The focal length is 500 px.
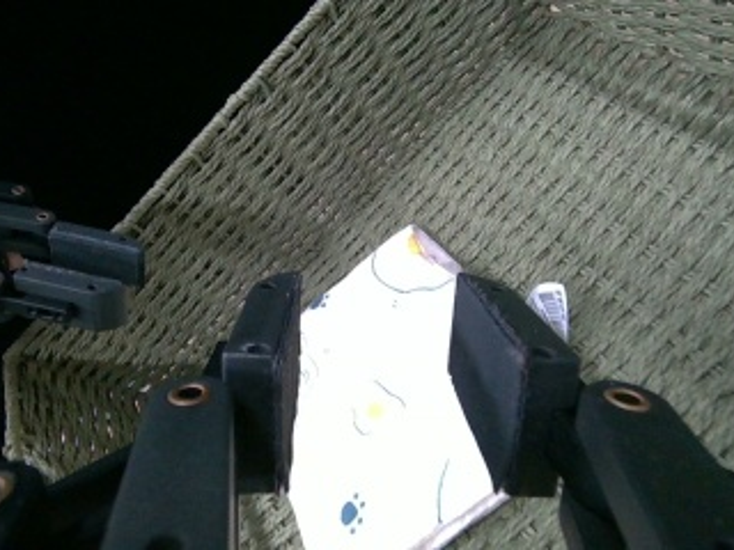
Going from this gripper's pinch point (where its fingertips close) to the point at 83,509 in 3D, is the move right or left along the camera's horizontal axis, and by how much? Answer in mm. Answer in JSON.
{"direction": "left", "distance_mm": 34}

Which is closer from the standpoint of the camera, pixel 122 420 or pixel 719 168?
pixel 719 168

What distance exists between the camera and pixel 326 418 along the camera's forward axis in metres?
0.27

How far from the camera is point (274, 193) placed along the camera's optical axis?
298mm

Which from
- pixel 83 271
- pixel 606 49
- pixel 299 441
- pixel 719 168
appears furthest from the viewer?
pixel 606 49

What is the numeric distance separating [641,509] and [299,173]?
0.27 meters

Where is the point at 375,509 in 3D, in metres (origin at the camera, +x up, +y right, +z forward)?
(-0.109, 0.003, 0.232)

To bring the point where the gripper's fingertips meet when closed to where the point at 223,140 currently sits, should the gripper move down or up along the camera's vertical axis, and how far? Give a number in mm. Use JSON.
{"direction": "up", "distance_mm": 79}

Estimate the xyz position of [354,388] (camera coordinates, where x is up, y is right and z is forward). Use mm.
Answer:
(-60, -7, 263)

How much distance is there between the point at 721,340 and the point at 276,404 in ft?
0.67

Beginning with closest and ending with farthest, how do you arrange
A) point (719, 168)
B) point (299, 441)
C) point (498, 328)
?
point (498, 328) < point (719, 168) < point (299, 441)

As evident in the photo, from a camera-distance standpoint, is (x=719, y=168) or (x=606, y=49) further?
(x=606, y=49)

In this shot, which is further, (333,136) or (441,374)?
(333,136)

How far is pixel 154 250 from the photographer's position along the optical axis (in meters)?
0.28

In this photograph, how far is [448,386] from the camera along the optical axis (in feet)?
0.76

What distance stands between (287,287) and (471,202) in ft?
0.73

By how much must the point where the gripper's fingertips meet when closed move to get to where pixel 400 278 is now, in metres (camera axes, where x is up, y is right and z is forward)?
(0.005, 0.018, 0.160)

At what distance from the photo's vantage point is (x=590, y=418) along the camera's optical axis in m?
0.07

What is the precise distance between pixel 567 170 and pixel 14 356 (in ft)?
1.07

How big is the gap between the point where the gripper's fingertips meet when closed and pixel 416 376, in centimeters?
14.0

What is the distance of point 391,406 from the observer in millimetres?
248

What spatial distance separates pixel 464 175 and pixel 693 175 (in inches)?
4.51

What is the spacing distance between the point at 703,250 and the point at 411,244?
13.1 centimetres

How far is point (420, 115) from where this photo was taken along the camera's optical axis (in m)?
0.32

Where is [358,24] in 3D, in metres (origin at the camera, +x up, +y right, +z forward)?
(0.134, -0.005, 0.265)

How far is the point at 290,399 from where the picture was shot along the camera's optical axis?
0.260 ft

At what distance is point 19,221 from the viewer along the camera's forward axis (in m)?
0.19
